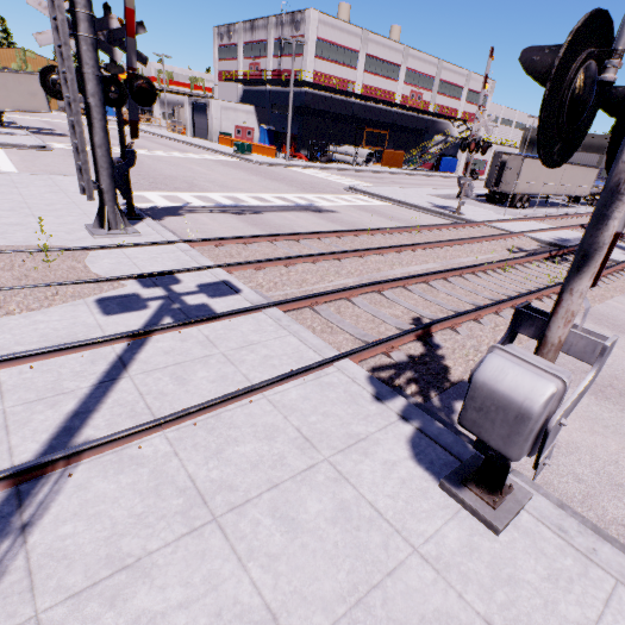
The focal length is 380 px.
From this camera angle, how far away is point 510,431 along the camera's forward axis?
2754mm

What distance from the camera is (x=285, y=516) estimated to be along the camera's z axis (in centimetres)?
337

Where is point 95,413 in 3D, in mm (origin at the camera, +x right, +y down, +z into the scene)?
(-2400, 1145, 4387)

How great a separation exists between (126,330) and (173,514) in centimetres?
356

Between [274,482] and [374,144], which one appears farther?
[374,144]

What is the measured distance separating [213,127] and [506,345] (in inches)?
2153

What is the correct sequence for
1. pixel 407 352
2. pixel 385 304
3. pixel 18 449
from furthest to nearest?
pixel 385 304, pixel 407 352, pixel 18 449

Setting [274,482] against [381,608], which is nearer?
[381,608]

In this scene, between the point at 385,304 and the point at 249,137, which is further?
the point at 249,137

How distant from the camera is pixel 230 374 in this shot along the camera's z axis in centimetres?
529

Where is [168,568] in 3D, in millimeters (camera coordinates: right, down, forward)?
(-1095, 1969, 2906)

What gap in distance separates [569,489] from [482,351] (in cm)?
316

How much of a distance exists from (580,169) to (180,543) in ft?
142

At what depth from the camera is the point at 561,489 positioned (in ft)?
13.8

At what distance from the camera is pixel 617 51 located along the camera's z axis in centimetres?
193

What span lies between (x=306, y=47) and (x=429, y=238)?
4126cm

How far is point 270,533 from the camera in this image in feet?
10.5

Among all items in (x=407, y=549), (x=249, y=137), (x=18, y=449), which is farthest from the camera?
(x=249, y=137)

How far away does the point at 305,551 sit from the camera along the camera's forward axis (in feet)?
10.1

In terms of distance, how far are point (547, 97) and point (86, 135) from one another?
48403 millimetres

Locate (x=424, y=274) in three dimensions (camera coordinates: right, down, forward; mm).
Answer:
(3020, -995, 10053)

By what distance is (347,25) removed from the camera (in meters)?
47.4

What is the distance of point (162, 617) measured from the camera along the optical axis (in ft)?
8.55
